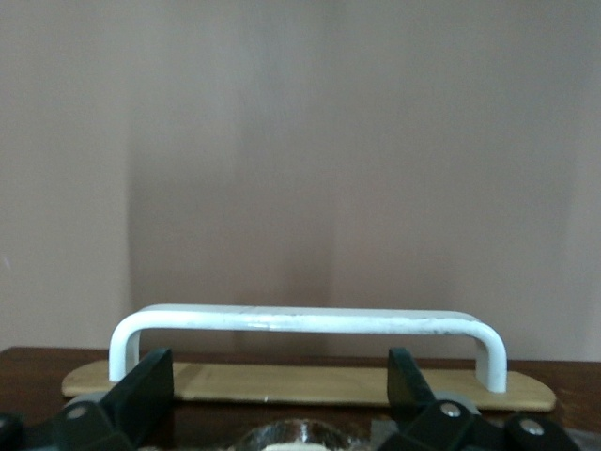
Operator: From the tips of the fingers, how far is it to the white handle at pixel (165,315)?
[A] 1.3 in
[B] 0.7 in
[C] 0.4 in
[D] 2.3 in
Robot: D
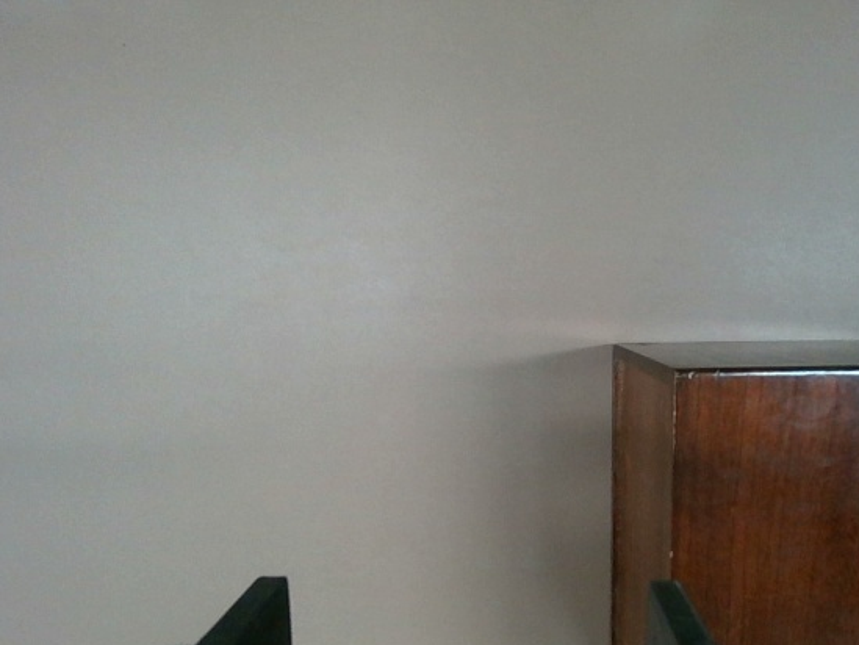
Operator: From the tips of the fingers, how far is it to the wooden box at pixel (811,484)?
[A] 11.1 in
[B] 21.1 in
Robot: A
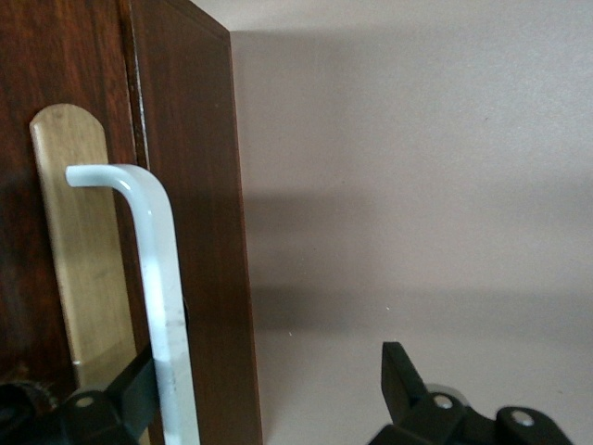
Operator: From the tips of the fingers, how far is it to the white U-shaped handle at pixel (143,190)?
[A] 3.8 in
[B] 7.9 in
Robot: A
